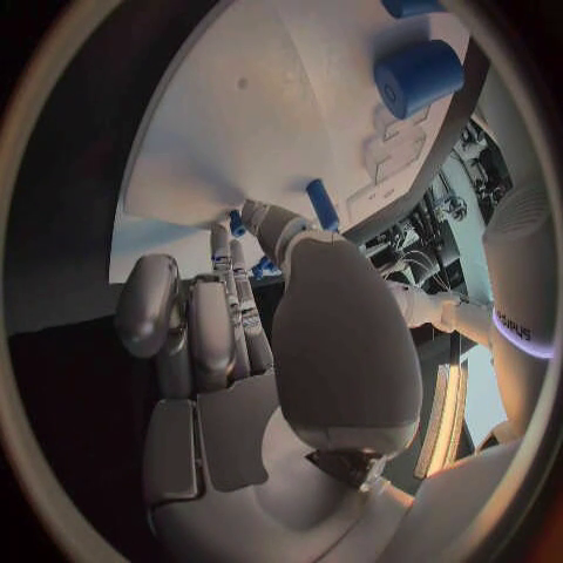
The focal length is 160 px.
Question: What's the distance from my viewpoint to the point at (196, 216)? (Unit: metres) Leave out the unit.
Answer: 0.104

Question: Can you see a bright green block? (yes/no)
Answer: No

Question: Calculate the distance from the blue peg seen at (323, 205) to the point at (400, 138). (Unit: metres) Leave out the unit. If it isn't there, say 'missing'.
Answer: 0.100

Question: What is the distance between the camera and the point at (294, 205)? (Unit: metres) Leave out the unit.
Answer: 0.153

